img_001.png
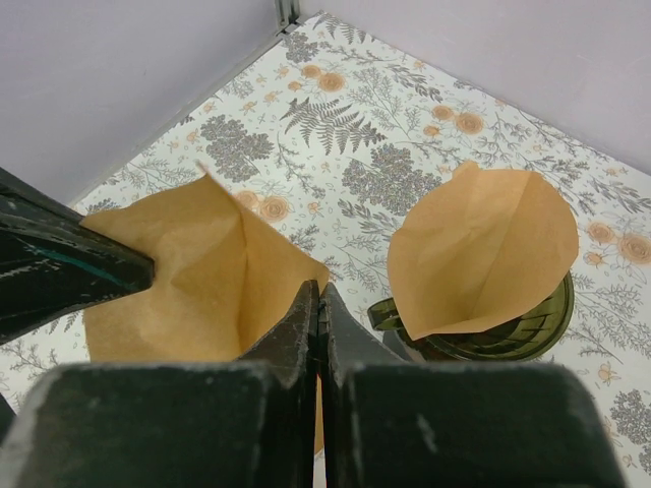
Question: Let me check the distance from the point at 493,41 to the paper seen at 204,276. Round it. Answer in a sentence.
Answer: The point at 493,41 and the paper seen at 204,276 are 21 inches apart.

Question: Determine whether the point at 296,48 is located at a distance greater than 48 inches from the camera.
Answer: no

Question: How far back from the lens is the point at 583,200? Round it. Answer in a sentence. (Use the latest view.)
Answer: The z-distance from the camera to the point at 583,200 is 20 inches.

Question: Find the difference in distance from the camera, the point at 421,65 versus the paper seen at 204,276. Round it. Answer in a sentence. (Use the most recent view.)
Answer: The point at 421,65 is farther from the camera than the paper seen at 204,276 by 18 inches.

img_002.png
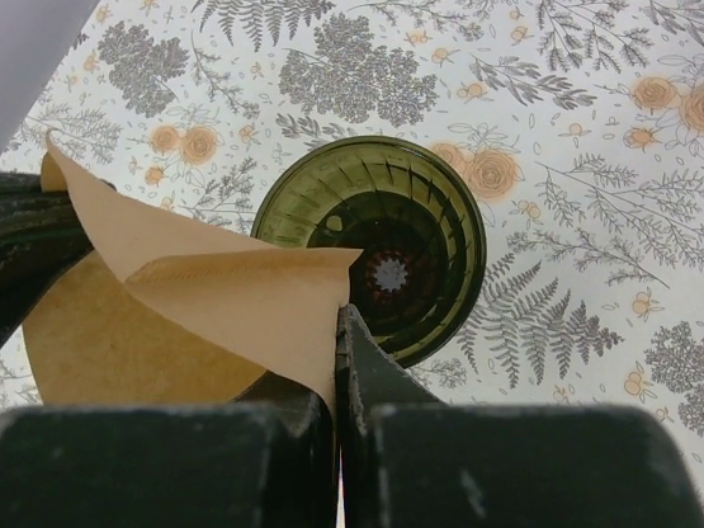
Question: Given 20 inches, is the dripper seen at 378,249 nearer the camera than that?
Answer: yes

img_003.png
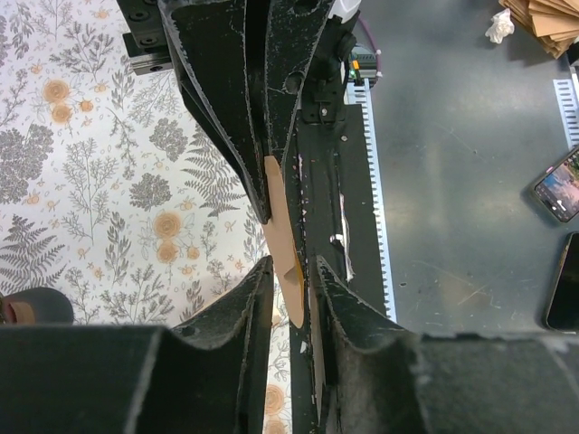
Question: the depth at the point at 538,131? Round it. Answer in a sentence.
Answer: The depth of the point at 538,131 is 24 inches.

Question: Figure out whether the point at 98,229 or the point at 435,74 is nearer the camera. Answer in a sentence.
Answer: Checking the point at 435,74 against the point at 98,229, the one with less depth is the point at 98,229.

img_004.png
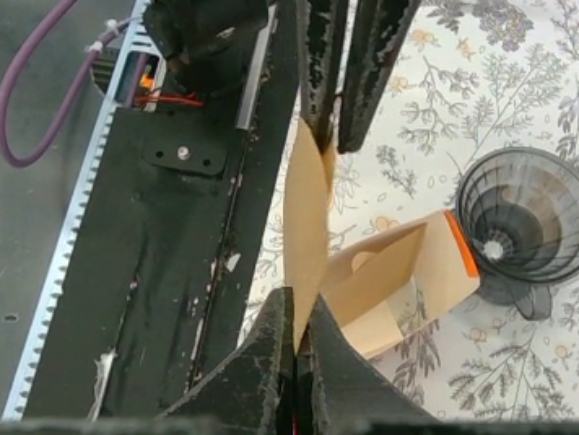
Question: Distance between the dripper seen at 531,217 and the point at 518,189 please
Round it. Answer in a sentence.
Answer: The distance separating the dripper seen at 531,217 and the point at 518,189 is roughly 1 inch.

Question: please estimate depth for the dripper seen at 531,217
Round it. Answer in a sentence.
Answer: In camera coordinates, the dripper seen at 531,217 has a depth of 20 inches.

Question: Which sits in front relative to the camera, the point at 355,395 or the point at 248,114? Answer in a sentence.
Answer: Of the point at 248,114 and the point at 355,395, the one nearer the lens is the point at 355,395.

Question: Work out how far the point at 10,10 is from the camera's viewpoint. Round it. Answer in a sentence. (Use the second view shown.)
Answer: Measured from the camera, the point at 10,10 is 21 inches away.

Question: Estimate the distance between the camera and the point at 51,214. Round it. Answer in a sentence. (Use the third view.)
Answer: The point at 51,214 appears at a camera distance of 21 inches.

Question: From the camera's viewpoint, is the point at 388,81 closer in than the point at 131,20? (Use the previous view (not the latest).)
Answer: no

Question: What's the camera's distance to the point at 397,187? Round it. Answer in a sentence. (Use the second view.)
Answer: The distance between the lens and the point at 397,187 is 10 inches.

